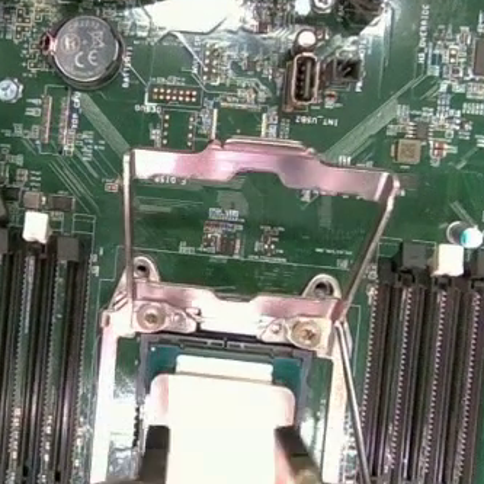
Query: What's the round silver coin battery's width?
1. 21 mm
2. 46 mm
3. 31 mm
Result: 1
Query: What's the camera's distance to the round silver coin battery?
1. 652 mm
2. 333 mm
3. 170 mm
4. 87 mm
Result: 3
Query: How far away does the green motherboard sit from the point where this was shot?
1. 272 mm
2. 175 mm
3. 423 mm
4. 113 mm
Result: 2
